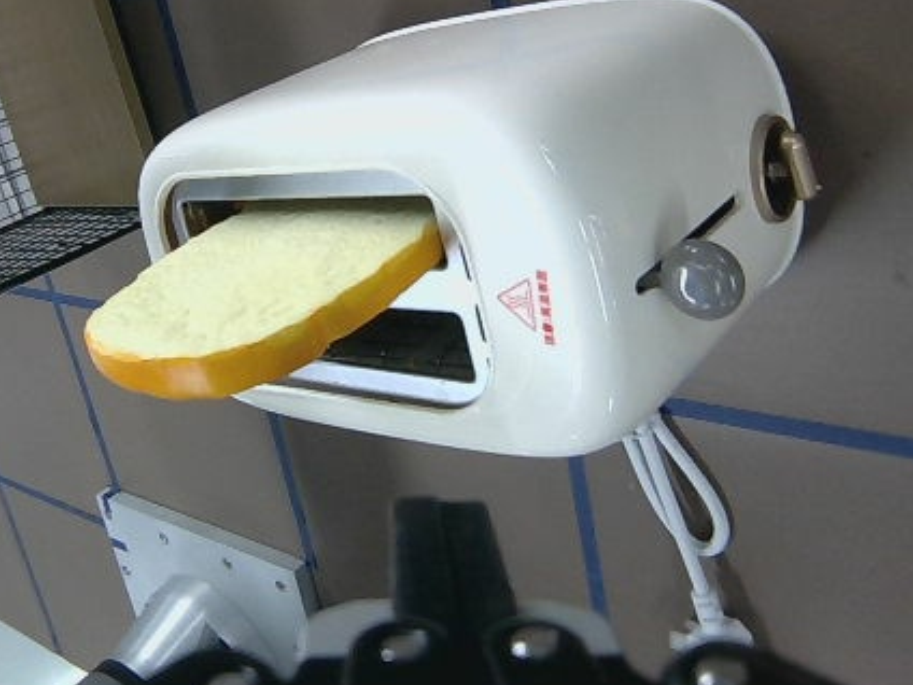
what depth is the small lever knob at (x=698, y=274) at 28.9 cm.
I need the width of the small lever knob at (x=698, y=274). 2.3 cm.
